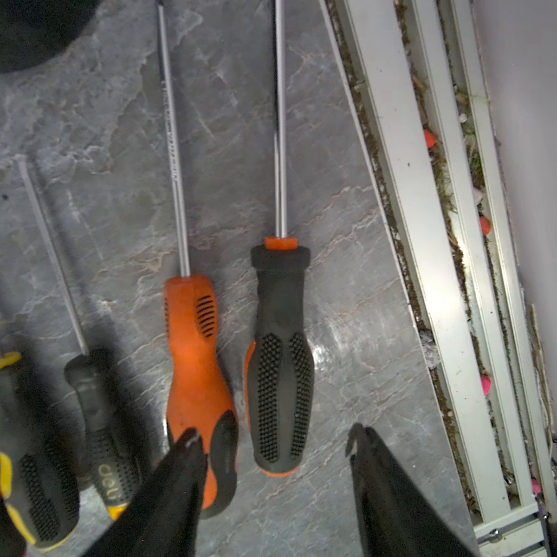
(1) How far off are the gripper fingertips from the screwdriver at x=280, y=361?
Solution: 1.3 in
